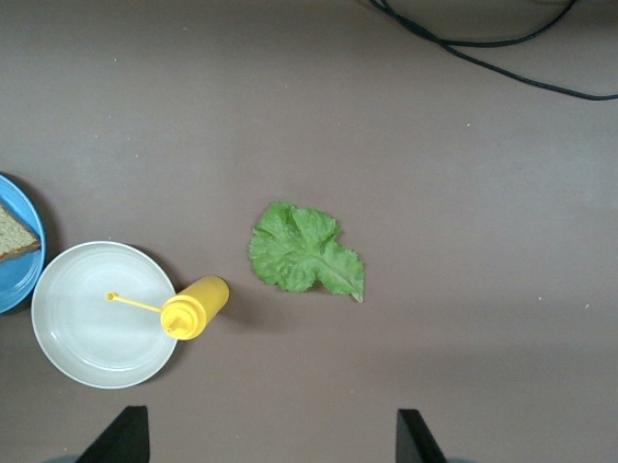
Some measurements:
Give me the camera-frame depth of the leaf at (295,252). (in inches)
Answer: Roughly 21.7 inches from the viewpoint.
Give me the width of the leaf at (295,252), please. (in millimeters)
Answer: About 142 millimeters across.
